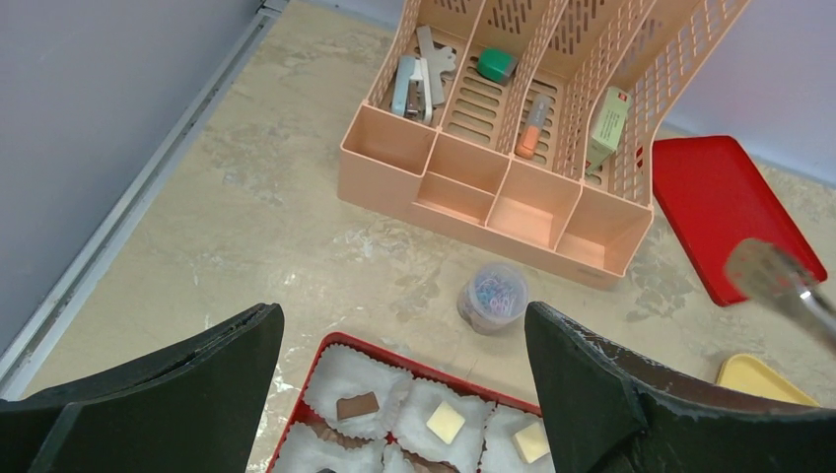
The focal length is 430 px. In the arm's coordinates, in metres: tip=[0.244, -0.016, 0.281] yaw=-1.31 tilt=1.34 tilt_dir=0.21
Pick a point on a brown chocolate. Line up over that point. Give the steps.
Brown chocolate: pixel (358, 406)
Going straight down, the gripper lands at: (355, 407)
Error right in the picture ≈ 0.002 m
Error up in the picture ≈ 0.000 m
Picture right, in the arm's axes = (cos(yaw), sin(yaw)) = (cos(-1.31), sin(-1.31)) = (0.258, -0.966)
Picture up, in the arm's axes = (-sin(yaw), cos(yaw)) = (0.966, 0.258)
Move = error right × picture right + error up × picture up = 0.002 × (0.258, -0.966) + 0.000 × (0.966, 0.258) = (0.001, -0.002) m
Target = tip + move = (0.244, -0.016) + (0.001, -0.002) = (0.245, -0.018) m
Length of the move = √(0.001² + (-0.002)²) = 0.002 m
Lined up before the move (within 0.02 m)? 0.002 < 0.02, so yes
